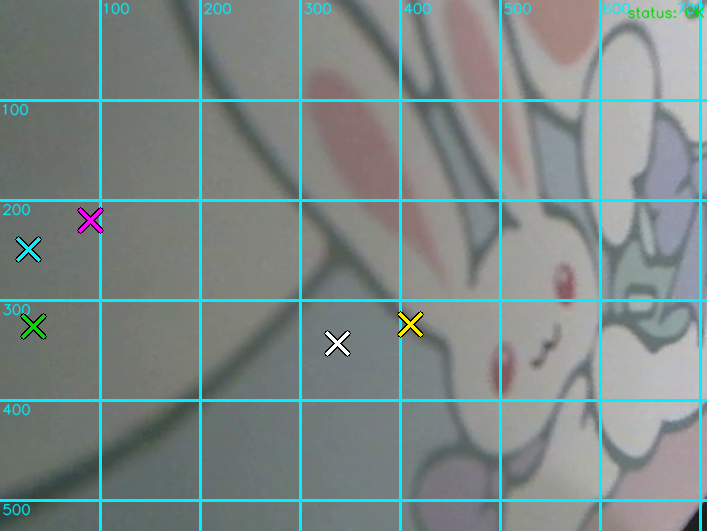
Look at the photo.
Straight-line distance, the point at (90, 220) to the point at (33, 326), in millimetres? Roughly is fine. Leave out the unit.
7
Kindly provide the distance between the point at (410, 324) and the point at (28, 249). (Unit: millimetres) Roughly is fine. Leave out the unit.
27
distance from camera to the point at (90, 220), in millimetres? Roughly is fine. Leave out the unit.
40
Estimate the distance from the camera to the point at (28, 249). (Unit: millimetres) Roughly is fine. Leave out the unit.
39
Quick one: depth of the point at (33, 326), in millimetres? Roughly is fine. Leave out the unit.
39
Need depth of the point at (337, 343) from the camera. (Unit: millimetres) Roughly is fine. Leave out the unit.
49
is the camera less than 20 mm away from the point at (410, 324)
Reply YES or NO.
NO.
